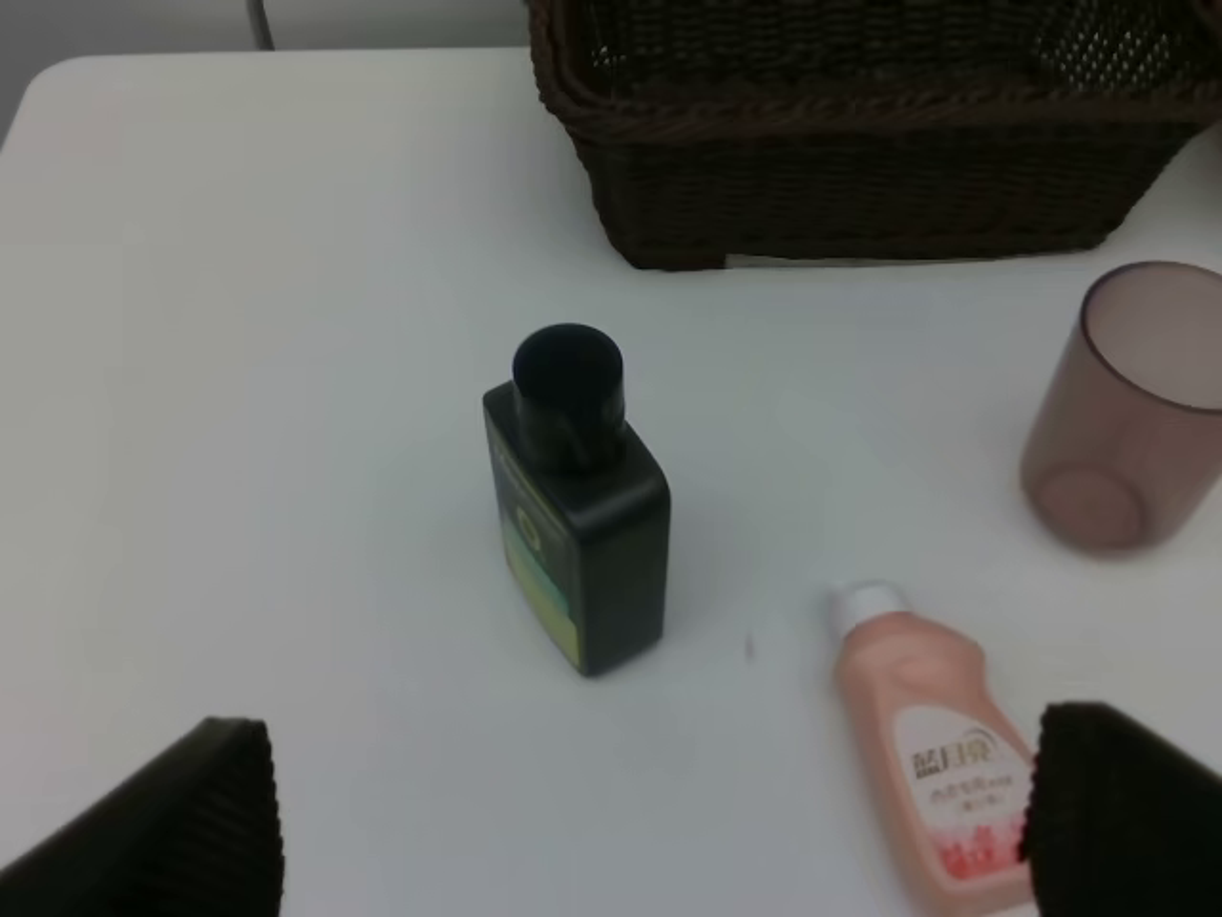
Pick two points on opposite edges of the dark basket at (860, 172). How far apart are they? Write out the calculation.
Actual span: about 26.1 cm
Edges: (568, 135), (1198, 135)
Span in pixels = 1198 - 568 = 630 px
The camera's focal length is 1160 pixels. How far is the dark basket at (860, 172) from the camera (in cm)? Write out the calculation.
Distance = focal length * actual span / span in pixels = 1160 * 26.1 / 630 = 48.1 cm
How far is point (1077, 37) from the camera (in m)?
0.597
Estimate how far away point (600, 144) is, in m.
0.480
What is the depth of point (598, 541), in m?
0.354
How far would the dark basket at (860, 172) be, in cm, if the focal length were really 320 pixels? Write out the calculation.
Distance = focal length * actual span / span in pixels = 320 * 26.1 / 630 = 13.3 cm
